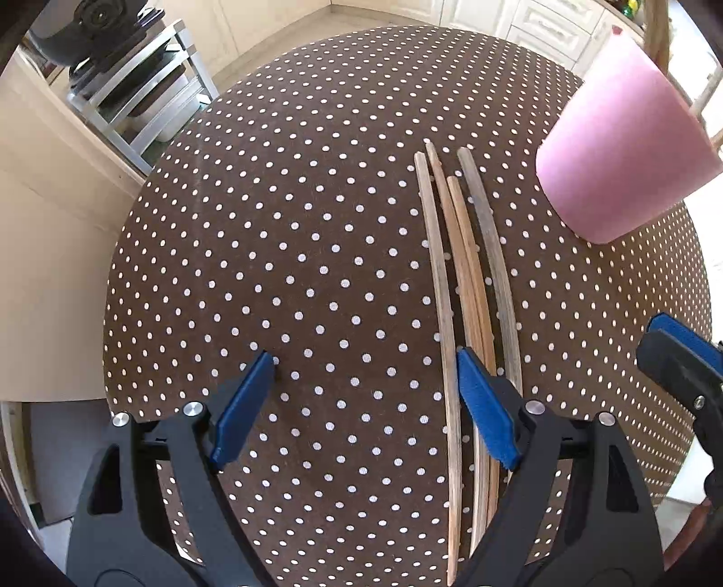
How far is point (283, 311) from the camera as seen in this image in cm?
12.0

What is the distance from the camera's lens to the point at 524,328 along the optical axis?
11.7 cm

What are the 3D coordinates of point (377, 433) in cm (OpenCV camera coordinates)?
(0.6, 6.7, 10.7)

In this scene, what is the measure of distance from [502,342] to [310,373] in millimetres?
87

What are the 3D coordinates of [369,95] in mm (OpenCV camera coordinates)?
(4, -117, 152)

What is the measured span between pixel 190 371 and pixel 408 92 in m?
0.21

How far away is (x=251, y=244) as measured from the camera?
0.13m

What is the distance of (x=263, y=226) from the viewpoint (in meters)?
0.13

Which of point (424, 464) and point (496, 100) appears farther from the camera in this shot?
point (496, 100)

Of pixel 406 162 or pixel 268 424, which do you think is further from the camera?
pixel 406 162

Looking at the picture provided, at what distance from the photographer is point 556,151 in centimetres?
10.7

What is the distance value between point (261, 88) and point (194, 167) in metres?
0.08

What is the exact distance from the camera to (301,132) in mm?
144

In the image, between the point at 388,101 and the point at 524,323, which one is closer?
the point at 524,323

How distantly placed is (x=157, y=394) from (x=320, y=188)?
0.465 feet

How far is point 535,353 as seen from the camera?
0.11 metres

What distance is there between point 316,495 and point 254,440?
0.04 m

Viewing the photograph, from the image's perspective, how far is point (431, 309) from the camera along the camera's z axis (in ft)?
0.39

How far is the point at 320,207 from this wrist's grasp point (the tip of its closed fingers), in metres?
0.07

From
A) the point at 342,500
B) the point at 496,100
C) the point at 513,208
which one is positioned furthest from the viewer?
the point at 496,100

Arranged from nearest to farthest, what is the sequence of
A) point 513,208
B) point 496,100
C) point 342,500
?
point 342,500
point 513,208
point 496,100

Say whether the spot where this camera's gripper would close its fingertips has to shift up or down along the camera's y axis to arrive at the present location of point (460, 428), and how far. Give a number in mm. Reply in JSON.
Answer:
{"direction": "down", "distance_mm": 30}

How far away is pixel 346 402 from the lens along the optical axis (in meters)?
0.11

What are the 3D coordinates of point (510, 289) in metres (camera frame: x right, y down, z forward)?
(0.070, 0.005, 0.121)

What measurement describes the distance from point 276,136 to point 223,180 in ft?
0.13

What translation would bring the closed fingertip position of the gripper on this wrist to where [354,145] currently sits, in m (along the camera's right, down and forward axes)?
(-0.005, -0.108, 0.011)

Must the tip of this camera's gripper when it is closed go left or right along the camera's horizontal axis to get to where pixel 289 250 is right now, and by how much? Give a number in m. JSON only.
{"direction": "left", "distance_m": 0.034}
